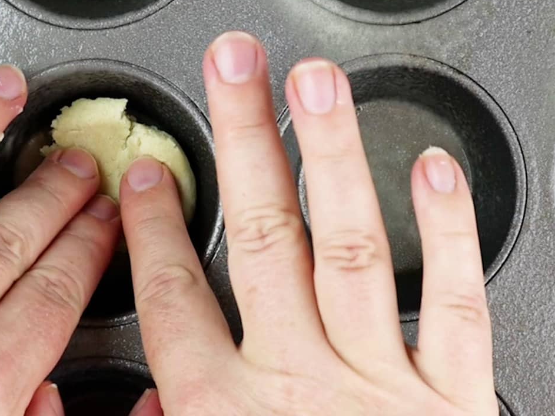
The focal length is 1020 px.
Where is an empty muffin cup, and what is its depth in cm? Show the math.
Position in the image: (421, 125)
Opposite edges: (379, 57), (493, 275)
Size in pixels = sqrt((493 - 379)**2 + (275 - 57)**2) = 246 px
Physical size ~ 7.0 cm
Distance from the camera = focal length * physical size / size in pixels = 1020 * 7.0 / 246 = 29.0 cm
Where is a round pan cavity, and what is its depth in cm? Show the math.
Position in the image: (147, 110)
Opposite edges: (24, 110), (221, 233)
Size in pixels = sqrt((221 - 24)**2 + (233 - 110)**2) = 232 px
Physical size ~ 6.3 cm
Distance from the camera = focal length * physical size / size in pixels = 1020 * 6.3 / 232 = 27.7 cm
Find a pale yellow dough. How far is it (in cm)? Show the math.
Position in the image: (121, 144)
Opposite edges: (60, 113), (195, 183)
Size in pixels = sqrt((195 - 60)**2 + (183 - 113)**2) = 152 px
Physical size ~ 4.1 cm
Distance from the camera = focal length * physical size / size in pixels = 1020 * 4.1 / 152 = 27.5 cm
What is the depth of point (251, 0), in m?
0.270
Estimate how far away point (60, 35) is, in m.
0.267
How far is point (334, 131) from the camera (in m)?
0.218
